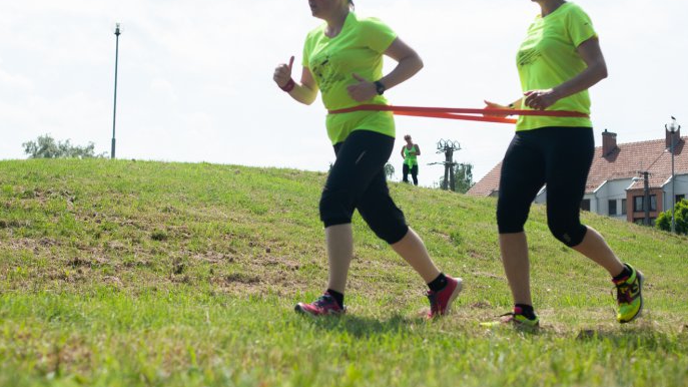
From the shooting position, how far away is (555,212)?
17.1 feet

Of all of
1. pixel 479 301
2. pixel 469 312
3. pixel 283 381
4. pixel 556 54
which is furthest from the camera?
pixel 479 301

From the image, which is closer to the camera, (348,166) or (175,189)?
(348,166)

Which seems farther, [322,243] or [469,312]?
[322,243]

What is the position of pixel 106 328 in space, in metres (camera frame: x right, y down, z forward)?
(-1.11, 0.63, 3.82)

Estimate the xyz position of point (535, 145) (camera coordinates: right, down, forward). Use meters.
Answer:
(1.22, -0.30, 5.26)

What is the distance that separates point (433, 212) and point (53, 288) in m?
12.0

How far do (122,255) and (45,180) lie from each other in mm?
4372

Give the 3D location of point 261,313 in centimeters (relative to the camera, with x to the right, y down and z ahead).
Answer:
(-51, 74, 507)

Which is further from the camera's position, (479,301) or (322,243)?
(322,243)

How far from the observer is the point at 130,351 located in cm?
302

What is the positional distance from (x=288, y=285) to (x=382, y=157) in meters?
3.98

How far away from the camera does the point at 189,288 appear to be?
8.19 m

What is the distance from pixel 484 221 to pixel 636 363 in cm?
1536

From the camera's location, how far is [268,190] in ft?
54.0

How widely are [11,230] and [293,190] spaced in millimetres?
7990

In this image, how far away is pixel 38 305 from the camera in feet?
15.5

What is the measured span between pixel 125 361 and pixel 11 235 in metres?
7.35

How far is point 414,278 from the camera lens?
429 inches

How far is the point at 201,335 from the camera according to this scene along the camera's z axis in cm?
354

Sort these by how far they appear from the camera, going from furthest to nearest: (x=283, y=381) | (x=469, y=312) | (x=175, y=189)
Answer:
1. (x=175, y=189)
2. (x=469, y=312)
3. (x=283, y=381)

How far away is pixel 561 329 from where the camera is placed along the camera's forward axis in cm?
518

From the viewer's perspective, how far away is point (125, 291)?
759cm
